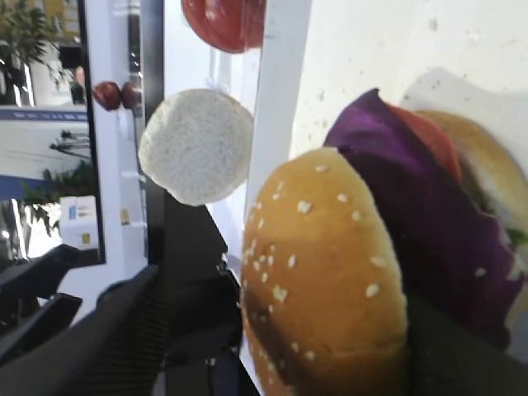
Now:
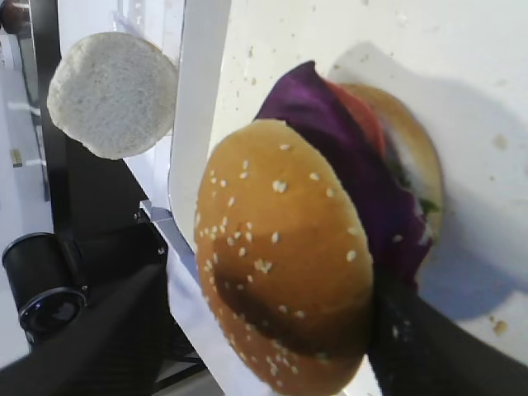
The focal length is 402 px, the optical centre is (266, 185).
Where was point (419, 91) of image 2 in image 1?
[499, 111]
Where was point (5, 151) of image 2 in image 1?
[116, 210]
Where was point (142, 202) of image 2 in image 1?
[224, 254]
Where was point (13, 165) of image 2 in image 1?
[122, 223]
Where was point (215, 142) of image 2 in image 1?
hidden
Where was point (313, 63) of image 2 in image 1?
[377, 90]
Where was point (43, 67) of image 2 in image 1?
hidden
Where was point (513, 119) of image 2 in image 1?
out of view
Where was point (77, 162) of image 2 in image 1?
[173, 219]
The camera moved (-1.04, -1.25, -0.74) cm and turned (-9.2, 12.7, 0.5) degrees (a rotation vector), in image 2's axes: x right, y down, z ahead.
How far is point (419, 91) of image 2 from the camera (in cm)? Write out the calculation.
Same point in image 1: (499, 111)
Lens distortion: small
Corrected for the turn = (499, 111) rotated by (9.2, -12.7, -0.5) degrees = (398, 51)
Disparity in y = 51 - 91 = -40 px
Pixels from centre = 51 - 185 = -134 px
Depth = (focal length * move down - pixels from centre * move ahead) / disparity = (402 * (-1.25) - (-134) * (-0.74)) / (-40) = (-502.5 - 99.16) / (-40) = -601.66 / (-40) = 15.0 cm
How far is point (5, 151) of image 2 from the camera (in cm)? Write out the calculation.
Same point in image 1: (116, 210)
Lens distortion: small
Corrected for the turn = (116, 210) rotated by (9.2, -12.7, -0.5) degrees = (3, 146)
Disparity in y = 146 - 151 = -5 px, too small to triangulate
Depth ~ 148.2 cm
